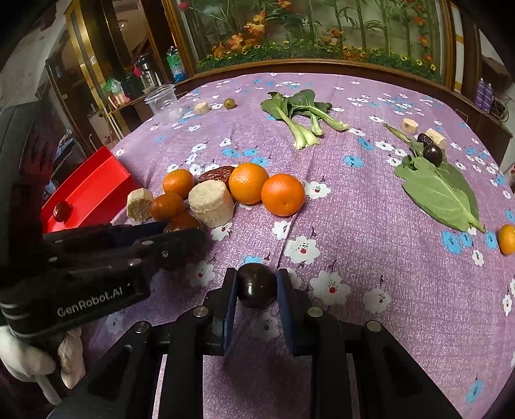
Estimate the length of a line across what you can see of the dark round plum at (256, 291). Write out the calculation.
Actual size ≈ 2.9 cm
Edge pixels: (255, 262), (257, 309)
Size in the image = √((257 − 255)² + (309 − 262)²) = 47 px
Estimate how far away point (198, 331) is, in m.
0.069
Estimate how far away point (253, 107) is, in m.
0.329
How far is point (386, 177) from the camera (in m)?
0.168
